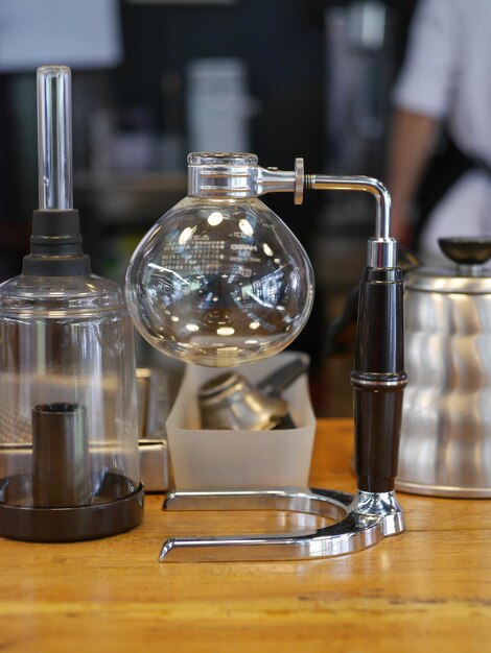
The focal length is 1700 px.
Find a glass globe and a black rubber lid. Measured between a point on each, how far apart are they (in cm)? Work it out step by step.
Glass globe: at (220, 282), depth ≈ 102.5 cm
Black rubber lid: at (55, 245), depth ≈ 108.5 cm
Offset across the image ≈ 10.9 cm
Depth offset = 108.5 - 102.5 = 6.0 cm
Total distance = √(offset across the image² + depth offset²) = √(10.9² + 6.0²) = 12.4 cm
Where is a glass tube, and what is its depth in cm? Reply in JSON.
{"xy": [54, 138], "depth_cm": 108.8}
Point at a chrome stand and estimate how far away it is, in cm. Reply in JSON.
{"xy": [289, 546], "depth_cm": 105.4}
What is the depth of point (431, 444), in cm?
117.8
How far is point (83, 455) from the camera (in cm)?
108.2
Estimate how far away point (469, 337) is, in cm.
118.4
